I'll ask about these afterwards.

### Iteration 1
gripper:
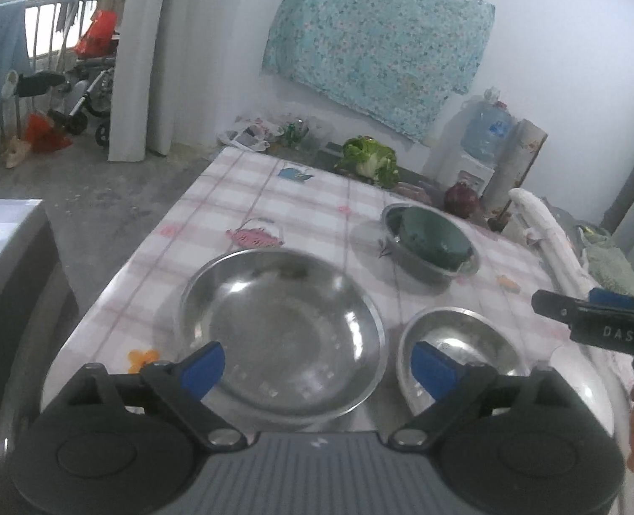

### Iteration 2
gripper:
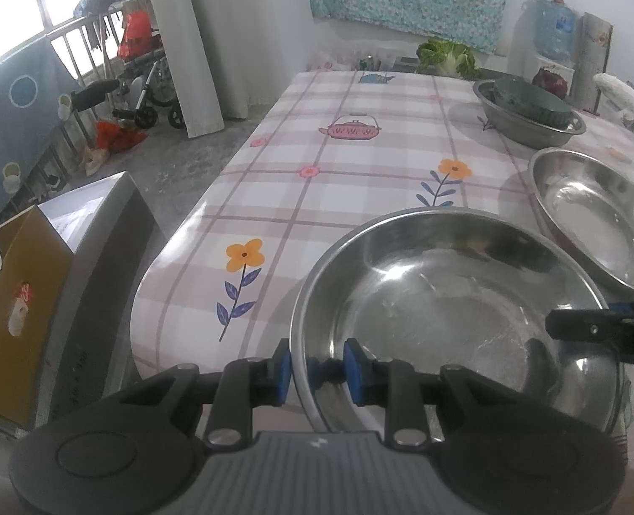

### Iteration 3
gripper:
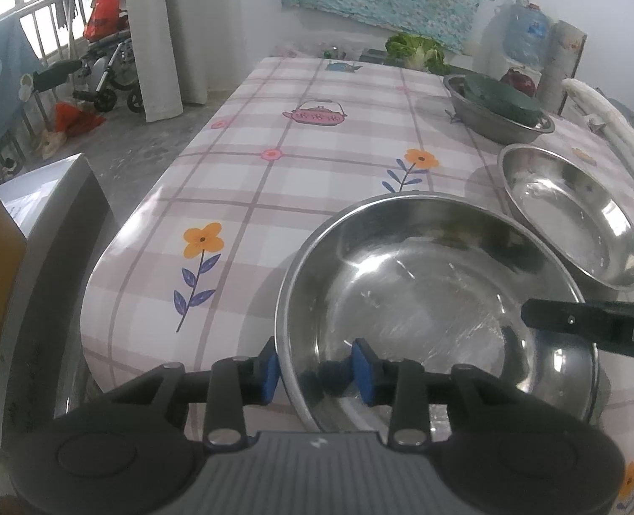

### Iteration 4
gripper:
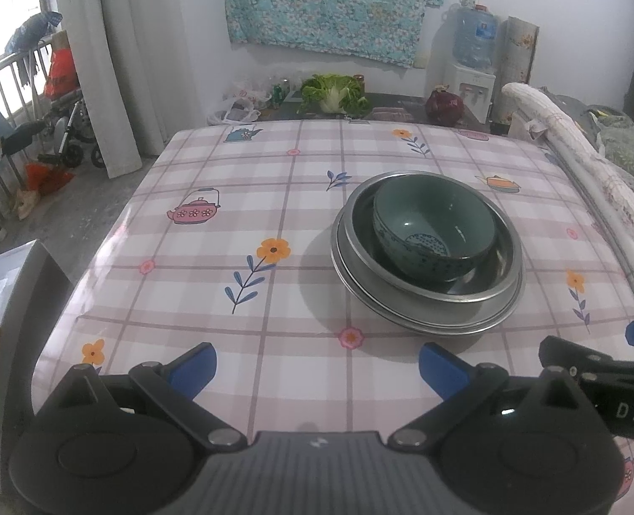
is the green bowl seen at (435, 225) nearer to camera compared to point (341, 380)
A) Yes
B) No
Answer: B
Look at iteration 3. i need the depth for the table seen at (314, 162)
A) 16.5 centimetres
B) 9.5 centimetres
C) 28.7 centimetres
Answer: C
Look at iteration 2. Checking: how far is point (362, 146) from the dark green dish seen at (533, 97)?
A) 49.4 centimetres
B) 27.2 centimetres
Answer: B
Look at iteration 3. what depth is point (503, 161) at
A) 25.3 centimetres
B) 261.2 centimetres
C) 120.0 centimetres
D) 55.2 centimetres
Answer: A
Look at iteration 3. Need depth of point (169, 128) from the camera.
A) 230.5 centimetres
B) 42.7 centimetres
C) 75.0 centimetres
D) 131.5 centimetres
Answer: D
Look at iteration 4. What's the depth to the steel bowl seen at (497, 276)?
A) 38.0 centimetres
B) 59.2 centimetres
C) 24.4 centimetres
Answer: C
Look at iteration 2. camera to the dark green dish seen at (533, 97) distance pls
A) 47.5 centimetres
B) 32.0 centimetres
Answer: B
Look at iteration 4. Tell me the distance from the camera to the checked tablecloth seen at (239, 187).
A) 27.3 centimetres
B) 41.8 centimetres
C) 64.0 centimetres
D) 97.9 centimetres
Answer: B
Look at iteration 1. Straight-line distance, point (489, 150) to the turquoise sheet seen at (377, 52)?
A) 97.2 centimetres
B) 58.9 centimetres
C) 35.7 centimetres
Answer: A
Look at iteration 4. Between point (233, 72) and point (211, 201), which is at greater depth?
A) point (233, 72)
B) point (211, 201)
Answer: A
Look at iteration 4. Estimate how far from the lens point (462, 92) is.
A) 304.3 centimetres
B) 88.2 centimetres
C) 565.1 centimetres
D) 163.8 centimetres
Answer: D
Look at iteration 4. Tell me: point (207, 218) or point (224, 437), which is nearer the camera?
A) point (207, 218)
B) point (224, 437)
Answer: B
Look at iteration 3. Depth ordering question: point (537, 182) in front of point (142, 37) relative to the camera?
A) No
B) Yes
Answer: B
